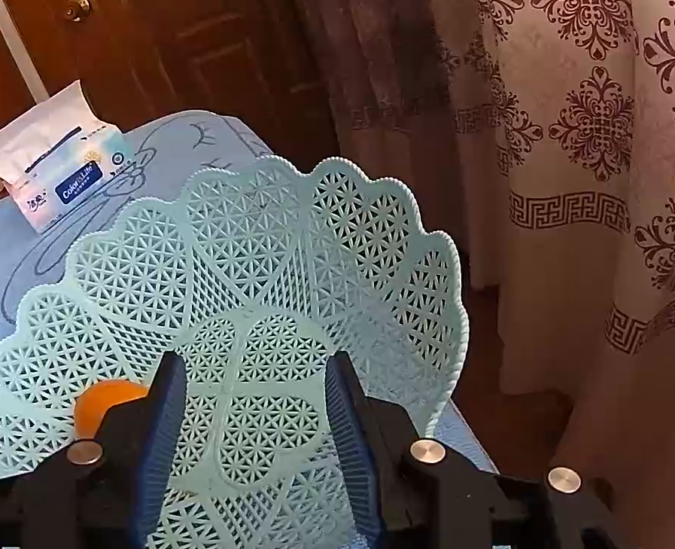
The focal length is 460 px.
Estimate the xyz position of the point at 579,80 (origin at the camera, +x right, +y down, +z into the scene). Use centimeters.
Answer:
(28.9, -21.2, 44.6)

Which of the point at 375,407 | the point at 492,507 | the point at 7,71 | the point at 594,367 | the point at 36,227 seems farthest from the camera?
the point at 7,71

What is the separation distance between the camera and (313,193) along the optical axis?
0.231m

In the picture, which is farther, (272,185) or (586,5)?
(586,5)

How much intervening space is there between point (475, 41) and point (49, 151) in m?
0.683

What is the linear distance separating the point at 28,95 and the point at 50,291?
1.202 m

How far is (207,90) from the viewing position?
3.832 feet

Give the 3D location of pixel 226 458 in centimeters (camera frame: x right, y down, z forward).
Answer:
(-4.4, 7.8, 18.0)

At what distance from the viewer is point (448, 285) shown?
16.2 centimetres

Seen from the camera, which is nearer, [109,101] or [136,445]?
[136,445]

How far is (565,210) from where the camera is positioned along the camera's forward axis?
0.561m

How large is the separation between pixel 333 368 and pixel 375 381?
7.2 cm

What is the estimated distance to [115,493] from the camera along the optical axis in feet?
0.219

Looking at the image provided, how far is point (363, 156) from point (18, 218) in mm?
712

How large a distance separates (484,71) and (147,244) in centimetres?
70.6

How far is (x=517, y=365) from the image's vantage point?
0.780 meters

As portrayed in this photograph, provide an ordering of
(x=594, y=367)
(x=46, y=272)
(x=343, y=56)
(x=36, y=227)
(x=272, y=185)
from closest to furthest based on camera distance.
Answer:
1. (x=272, y=185)
2. (x=46, y=272)
3. (x=36, y=227)
4. (x=594, y=367)
5. (x=343, y=56)

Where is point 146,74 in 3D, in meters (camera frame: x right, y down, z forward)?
(-0.509, -0.552, 1.103)

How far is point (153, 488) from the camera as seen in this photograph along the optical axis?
75 millimetres

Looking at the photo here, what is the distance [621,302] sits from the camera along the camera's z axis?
39.8 cm

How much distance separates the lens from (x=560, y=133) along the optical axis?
1.621 ft

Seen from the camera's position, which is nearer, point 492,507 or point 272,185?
point 492,507

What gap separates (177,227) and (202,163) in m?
0.154
